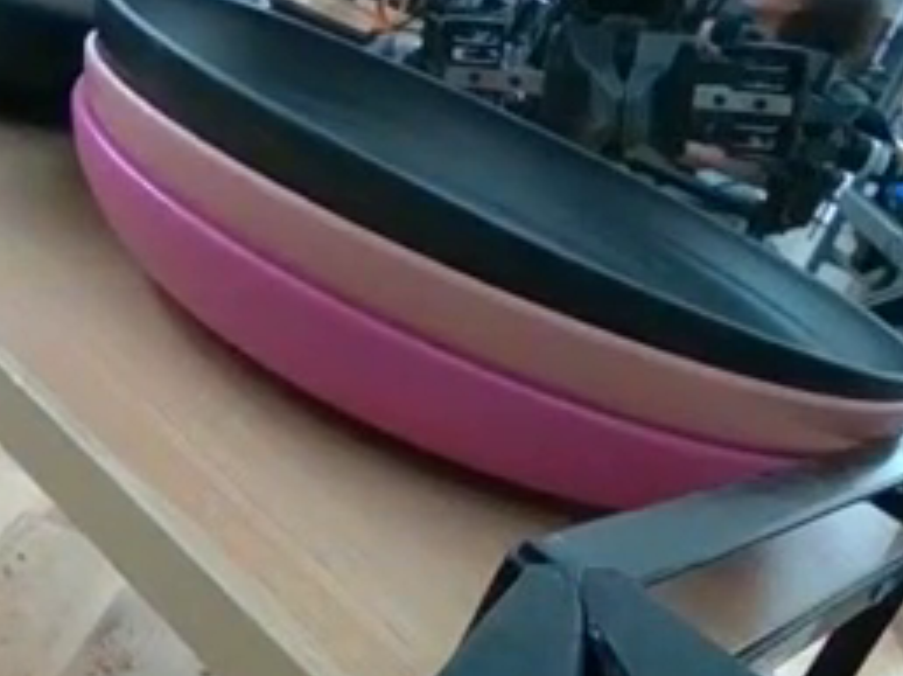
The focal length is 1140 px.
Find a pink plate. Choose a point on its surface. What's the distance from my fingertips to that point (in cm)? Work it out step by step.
Where the fingertips would meet: at (588, 621), depth ≈ 11.0 cm
Pink plate: at (621, 376), depth ≈ 18.8 cm
Ahead = object depth - fingertip depth = 18.8 - 11.0 = 7.8 cm
Right of the fingertips ≈ 1.3 cm
Down from the fingertips ≈ -2.7 cm
Straight-line distance = sqrt(ahead^2 + right^2 + down^2) = sqrt(7.8^2 + 1.3^2 + (-2.7)^2) = 8.4 cm
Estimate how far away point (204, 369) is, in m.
0.209
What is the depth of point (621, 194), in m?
0.349
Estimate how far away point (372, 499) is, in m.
0.191
